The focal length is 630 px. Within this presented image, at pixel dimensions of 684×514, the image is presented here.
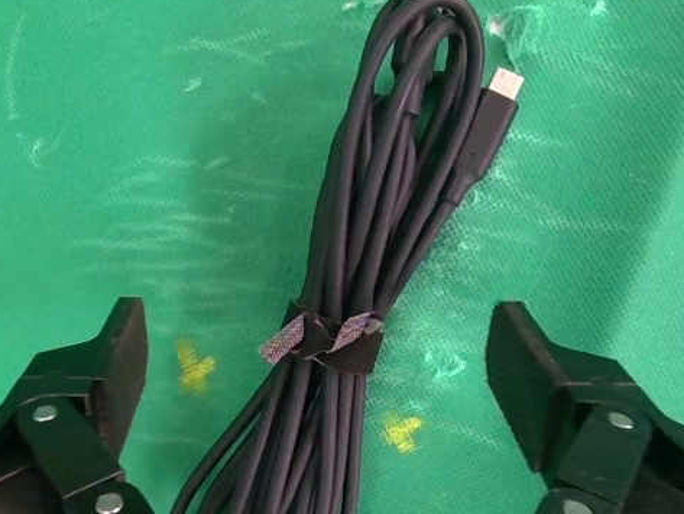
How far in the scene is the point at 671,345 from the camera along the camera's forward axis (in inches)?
6.93

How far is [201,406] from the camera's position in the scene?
175 millimetres

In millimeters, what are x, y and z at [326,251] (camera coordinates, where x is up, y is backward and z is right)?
(1, -151, -4)

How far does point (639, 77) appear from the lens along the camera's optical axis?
16.8 centimetres

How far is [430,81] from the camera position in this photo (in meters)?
0.154

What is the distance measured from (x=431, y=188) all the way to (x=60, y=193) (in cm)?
10.0

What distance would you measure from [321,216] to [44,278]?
83mm

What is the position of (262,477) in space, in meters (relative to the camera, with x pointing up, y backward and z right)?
(-0.058, -0.161, -0.021)

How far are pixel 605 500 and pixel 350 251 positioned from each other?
0.256 ft

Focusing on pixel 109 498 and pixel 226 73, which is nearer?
pixel 109 498

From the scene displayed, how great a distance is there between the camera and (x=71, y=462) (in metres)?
0.092

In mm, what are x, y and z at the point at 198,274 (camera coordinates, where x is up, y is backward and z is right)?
(-5, -172, -40)

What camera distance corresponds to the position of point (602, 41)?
0.167 m

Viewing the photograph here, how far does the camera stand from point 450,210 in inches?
6.16

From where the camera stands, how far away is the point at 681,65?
16.8 centimetres

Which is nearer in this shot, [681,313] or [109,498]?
[109,498]

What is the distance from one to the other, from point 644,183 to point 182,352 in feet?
0.430

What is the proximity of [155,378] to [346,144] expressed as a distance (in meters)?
0.086

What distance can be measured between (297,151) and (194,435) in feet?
0.280

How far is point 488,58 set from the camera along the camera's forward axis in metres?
0.166

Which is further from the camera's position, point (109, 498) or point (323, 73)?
point (323, 73)
